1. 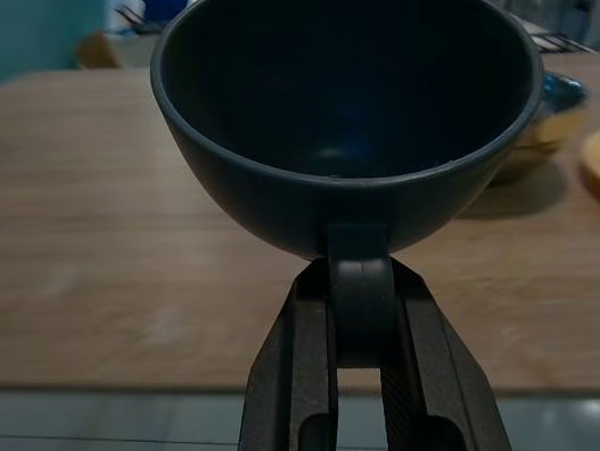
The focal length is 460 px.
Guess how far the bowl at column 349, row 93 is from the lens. Approx. 16.6 centimeters
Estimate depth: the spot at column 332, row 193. Approx. 8.6 centimeters
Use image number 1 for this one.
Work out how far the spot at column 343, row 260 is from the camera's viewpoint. Approx. 8.7 centimeters
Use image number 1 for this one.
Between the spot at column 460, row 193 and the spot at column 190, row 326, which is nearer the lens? The spot at column 460, row 193
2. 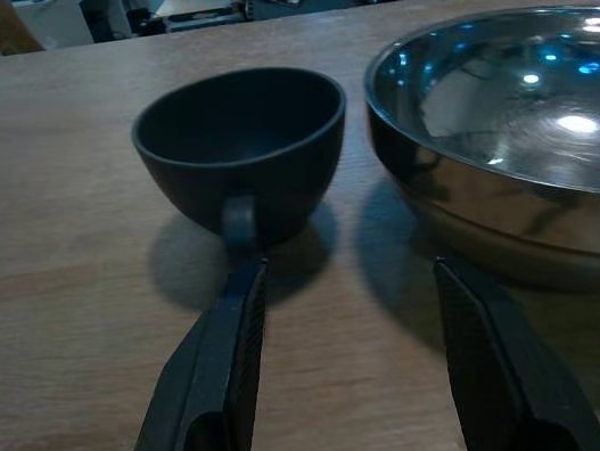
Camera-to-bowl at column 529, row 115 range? Approx. 24.9 centimeters
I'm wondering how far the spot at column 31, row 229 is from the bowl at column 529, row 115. Approx. 29.2 centimeters
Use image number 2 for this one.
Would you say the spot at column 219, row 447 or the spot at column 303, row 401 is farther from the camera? The spot at column 303, row 401
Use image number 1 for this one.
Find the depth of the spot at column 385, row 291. Approx. 8.3 centimeters
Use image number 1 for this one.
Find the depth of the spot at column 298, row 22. Approx. 15.2 centimeters
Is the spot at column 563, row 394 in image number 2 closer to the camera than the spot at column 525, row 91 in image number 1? Yes
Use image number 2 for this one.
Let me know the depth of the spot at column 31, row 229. Approx. 27.4 centimeters
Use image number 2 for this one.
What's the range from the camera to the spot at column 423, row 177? Approx. 16.7 centimeters
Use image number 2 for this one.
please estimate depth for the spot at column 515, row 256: Approx. 16.1 centimeters
